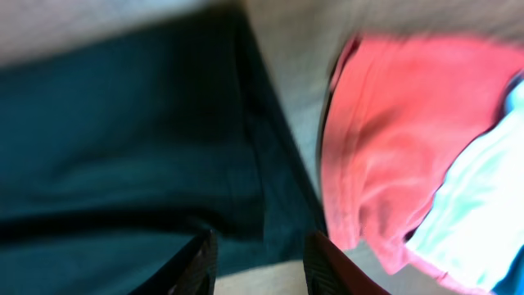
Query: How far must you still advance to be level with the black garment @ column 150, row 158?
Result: About 0.066 meters
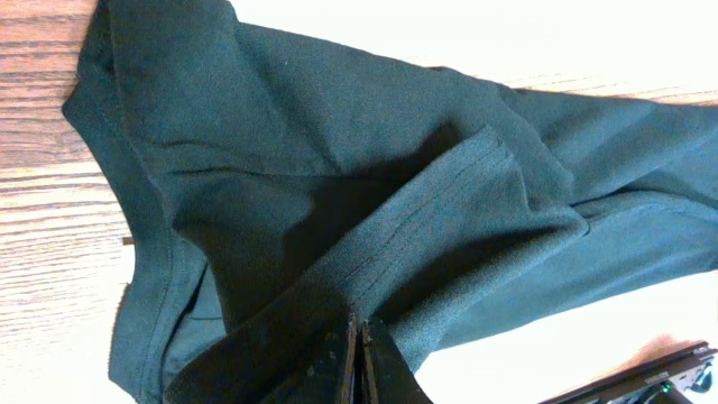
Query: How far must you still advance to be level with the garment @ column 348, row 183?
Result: About 0.119 meters
